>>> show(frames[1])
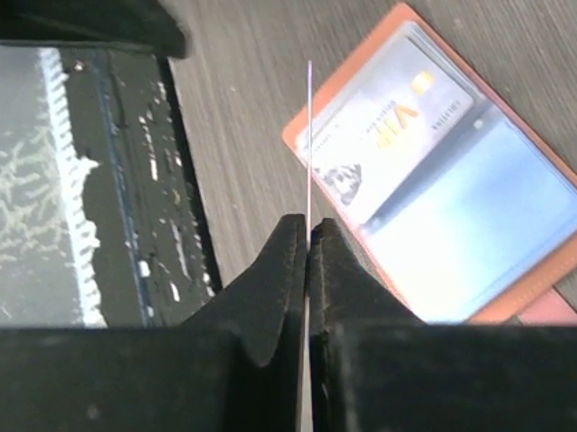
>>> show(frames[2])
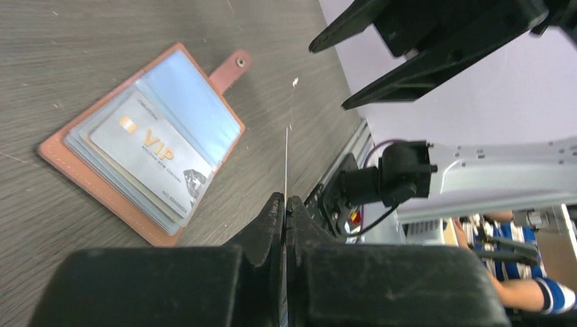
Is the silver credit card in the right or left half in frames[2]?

Left.

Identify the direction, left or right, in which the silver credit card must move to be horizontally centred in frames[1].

Left.

